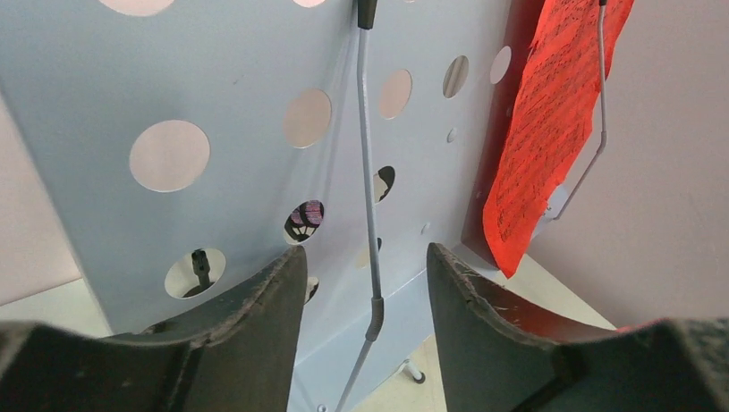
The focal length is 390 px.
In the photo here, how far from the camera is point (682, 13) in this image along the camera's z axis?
2.025 ft

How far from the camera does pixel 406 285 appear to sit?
0.263 m

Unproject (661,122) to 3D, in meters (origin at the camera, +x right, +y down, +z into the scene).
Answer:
(0.537, -0.150, 0.683)

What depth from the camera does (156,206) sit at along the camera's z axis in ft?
0.324

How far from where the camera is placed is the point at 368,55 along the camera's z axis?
0.126 m

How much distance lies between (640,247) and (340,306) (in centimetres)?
81.0

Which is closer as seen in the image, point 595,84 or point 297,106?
point 297,106

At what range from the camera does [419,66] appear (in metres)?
0.149

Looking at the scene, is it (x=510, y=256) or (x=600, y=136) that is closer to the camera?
(x=510, y=256)

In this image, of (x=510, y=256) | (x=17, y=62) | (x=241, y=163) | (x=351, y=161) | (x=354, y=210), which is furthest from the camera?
(x=510, y=256)

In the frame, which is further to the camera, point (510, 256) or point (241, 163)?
point (510, 256)

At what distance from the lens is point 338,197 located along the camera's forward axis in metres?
0.155

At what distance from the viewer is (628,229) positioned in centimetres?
78.3

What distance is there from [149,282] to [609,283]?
96.8cm

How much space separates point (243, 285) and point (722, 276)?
902 mm

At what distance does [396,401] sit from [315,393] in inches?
19.45

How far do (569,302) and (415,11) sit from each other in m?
0.890

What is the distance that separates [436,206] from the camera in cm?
23.1

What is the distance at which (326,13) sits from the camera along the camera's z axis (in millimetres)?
106

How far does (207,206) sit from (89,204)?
1.17 inches

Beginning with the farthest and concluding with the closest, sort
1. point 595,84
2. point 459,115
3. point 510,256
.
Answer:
point 595,84 → point 510,256 → point 459,115

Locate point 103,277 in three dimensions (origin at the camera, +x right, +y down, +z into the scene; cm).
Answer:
(-6.7, 1.8, 9.8)

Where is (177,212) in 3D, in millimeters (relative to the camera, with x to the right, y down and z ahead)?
(-51, 2, 104)
